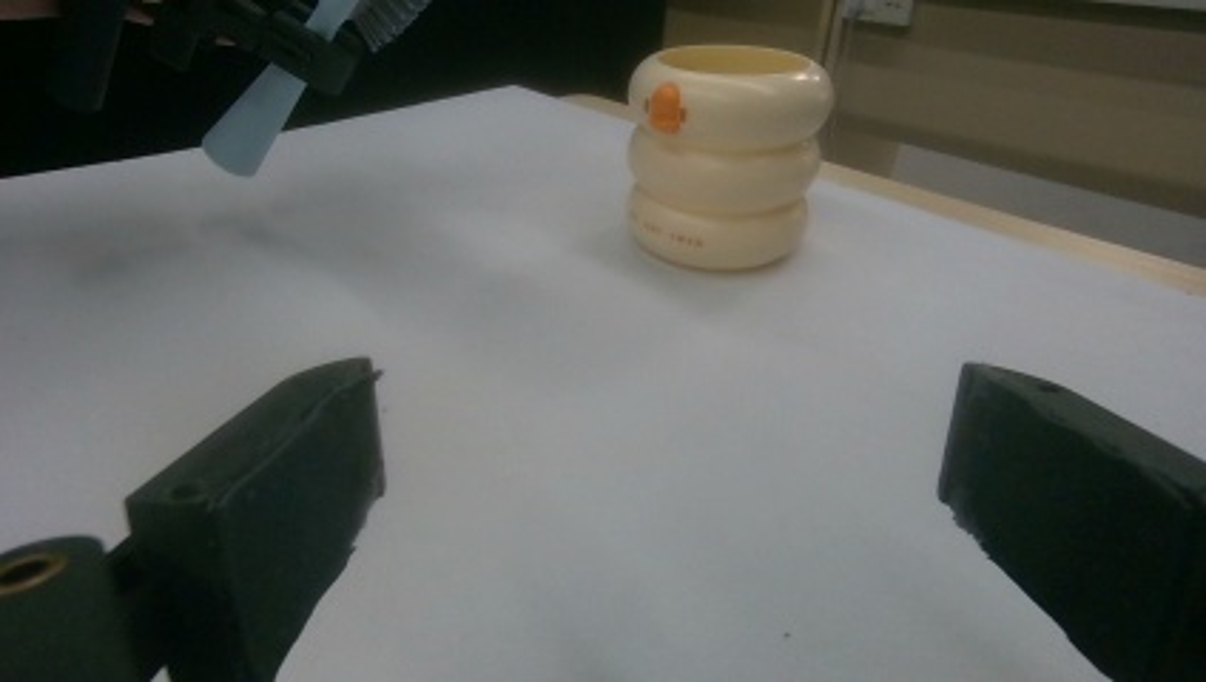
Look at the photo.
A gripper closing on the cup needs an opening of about 3.8 inches.
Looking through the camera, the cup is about 11.0 inches away.
